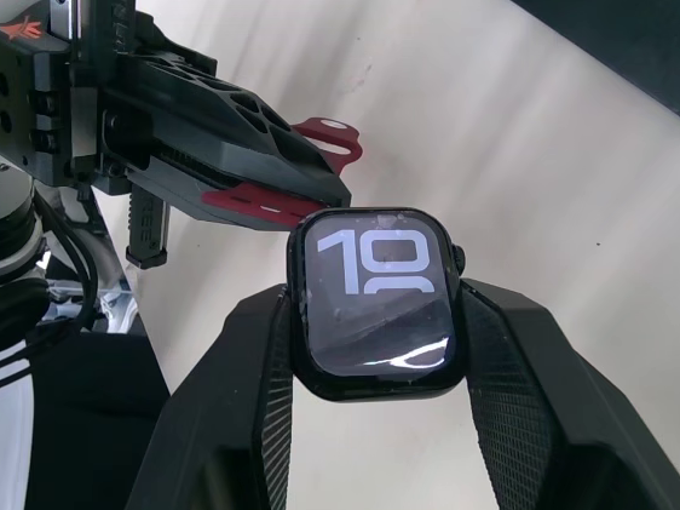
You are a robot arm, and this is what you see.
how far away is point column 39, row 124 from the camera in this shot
Depth: 12 centimeters.
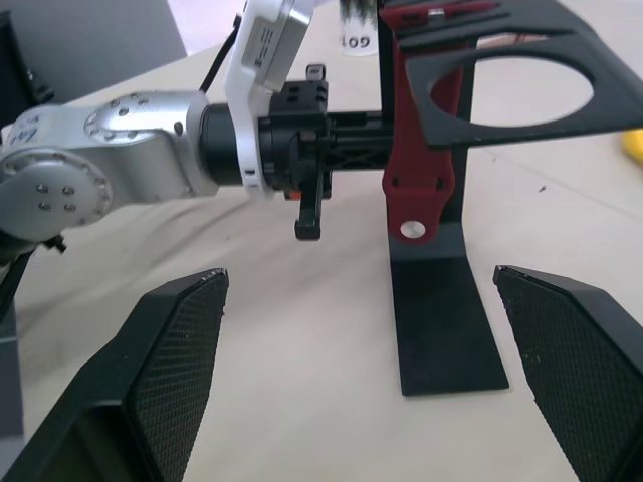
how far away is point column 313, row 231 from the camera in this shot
Depth: 19 centimeters.
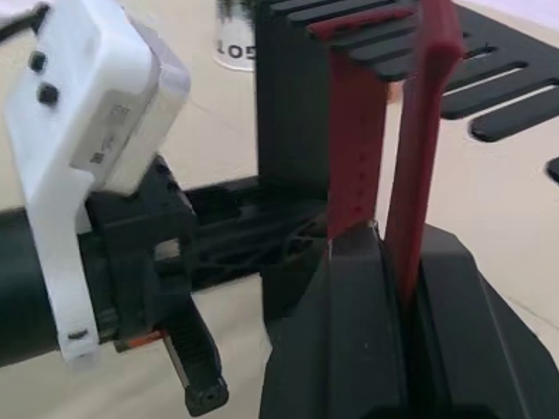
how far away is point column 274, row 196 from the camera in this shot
Depth: 20 centimeters.
